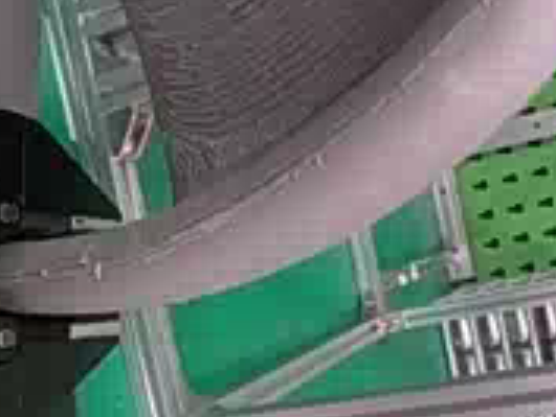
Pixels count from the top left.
depth of point column 541, row 180 = 105.8 cm.
camera range to point column 441, row 255 = 104.6 cm.
estimated depth of point column 507, row 180 = 108.3 cm.
